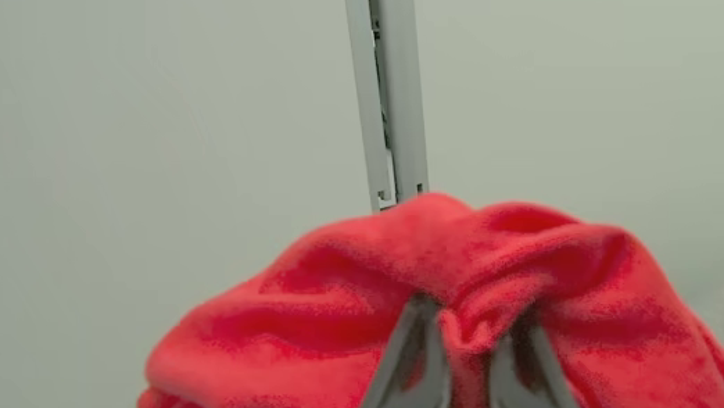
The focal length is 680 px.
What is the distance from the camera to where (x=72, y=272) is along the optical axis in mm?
593

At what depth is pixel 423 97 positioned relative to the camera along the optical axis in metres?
0.788

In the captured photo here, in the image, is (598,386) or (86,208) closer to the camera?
(598,386)

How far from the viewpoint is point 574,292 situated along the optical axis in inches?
3.69

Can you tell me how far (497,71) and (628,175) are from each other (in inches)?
13.00

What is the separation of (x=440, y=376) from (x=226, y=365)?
3.9cm

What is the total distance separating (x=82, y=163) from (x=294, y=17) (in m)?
0.240

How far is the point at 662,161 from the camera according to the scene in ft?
3.553

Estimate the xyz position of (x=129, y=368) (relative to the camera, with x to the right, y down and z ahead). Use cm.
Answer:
(-20.6, 14.8, 62.5)

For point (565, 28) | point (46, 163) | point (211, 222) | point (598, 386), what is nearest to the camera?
point (598, 386)

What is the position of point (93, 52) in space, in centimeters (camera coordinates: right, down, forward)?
(-21.3, -12.1, 58.9)

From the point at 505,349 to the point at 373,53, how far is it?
68.5 cm

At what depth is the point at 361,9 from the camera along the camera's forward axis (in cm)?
73.6

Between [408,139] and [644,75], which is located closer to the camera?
[408,139]

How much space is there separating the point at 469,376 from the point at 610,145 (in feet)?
3.230

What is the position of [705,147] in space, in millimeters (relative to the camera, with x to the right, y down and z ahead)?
(609, -102, 1157)

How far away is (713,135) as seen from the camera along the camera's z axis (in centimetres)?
116.7

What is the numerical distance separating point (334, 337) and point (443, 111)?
72.0cm

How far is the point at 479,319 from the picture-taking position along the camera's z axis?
3.54 inches

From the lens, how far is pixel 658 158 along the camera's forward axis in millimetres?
1072

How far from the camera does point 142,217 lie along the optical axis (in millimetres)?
621

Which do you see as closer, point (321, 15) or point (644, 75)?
point (321, 15)

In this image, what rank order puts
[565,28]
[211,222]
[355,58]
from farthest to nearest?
[565,28] → [355,58] → [211,222]
